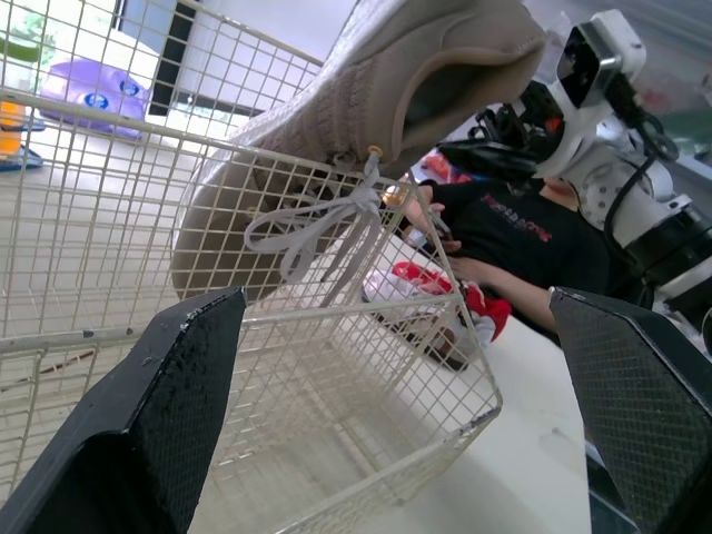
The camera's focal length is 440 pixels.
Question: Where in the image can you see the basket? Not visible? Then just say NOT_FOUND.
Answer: (335, 379)

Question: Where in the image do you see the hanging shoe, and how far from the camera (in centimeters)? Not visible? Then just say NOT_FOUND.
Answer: (378, 100), 18.8 centimetres

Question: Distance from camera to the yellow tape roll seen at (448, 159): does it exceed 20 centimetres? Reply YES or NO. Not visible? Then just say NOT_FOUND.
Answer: NOT_FOUND

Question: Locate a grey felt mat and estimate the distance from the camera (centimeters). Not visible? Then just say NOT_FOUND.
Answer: NOT_FOUND

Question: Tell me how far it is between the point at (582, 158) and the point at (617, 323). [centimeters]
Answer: 32.4 centimetres.

